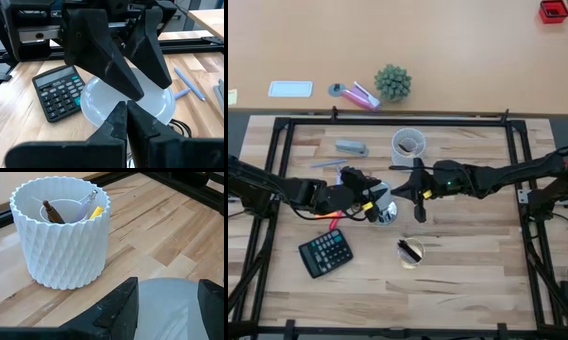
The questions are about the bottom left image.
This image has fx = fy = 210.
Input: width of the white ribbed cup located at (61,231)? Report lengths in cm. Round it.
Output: About 11 cm.
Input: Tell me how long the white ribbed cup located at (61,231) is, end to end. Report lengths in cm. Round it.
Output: About 16 cm.
